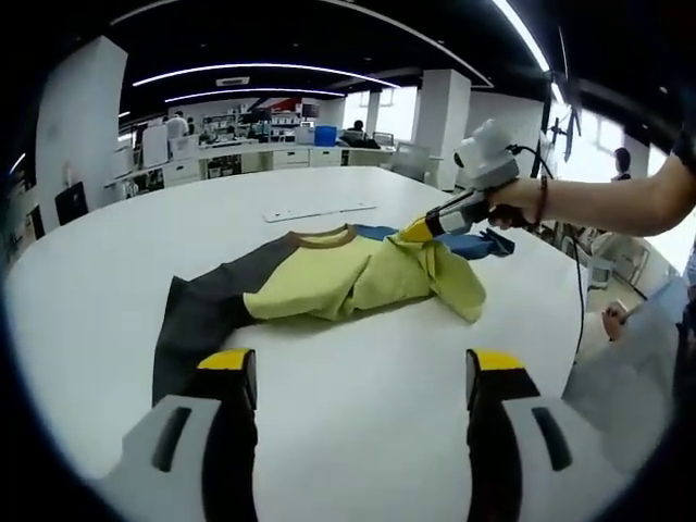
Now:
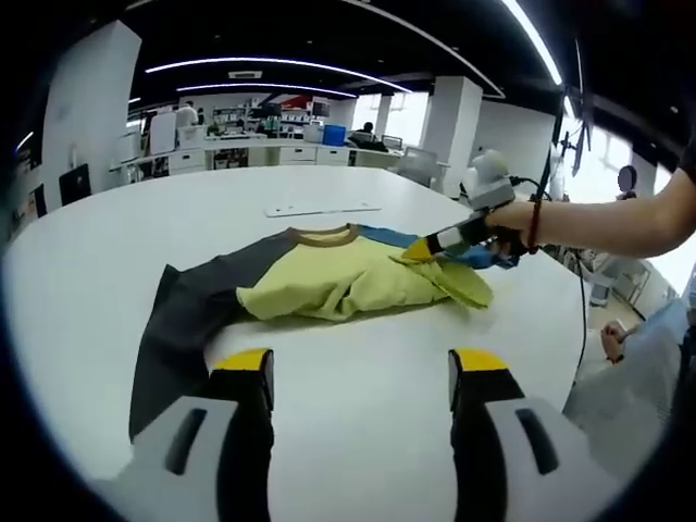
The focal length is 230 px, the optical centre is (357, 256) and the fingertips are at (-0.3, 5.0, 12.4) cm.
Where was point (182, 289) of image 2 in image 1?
[190, 298]
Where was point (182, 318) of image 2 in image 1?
[192, 325]
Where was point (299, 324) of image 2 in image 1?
[304, 325]
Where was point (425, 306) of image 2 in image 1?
[424, 298]
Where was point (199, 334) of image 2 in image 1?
[209, 339]
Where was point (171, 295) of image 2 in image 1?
[180, 304]
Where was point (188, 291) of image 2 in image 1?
[197, 300]
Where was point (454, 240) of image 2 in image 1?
[456, 225]
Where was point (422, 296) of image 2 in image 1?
[421, 290]
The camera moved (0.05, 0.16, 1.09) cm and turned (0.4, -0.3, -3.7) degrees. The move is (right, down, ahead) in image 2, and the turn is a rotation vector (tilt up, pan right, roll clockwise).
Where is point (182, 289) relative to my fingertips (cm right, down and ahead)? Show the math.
Match in image 1: (190, 298)
Lens distortion: too large to triangulate
Estimated depth: about 20.3 cm
Right of the camera: about -20.0 cm
Down from the camera: about 3.8 cm
Offset = (right, down, depth) - fingertips = (-20.0, 3.8, 20.3) - (-0.3, 5.0, 12.4) = (-19.7, -1.2, 7.9) cm
Would the fingertips close on that exact spot? no
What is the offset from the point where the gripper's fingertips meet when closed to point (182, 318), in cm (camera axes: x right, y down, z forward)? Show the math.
Match in image 1: (192, 325)
Lens distortion: too large to triangulate
Estimated depth: about 17.6 cm
Right of the camera: about -17.8 cm
Down from the camera: about 6.3 cm
Offset = (right, down, depth) - fingertips = (-17.8, 6.3, 17.6) - (-0.3, 5.0, 12.4) = (-17.5, 1.3, 5.2) cm
Would the fingertips close on that exact spot? no
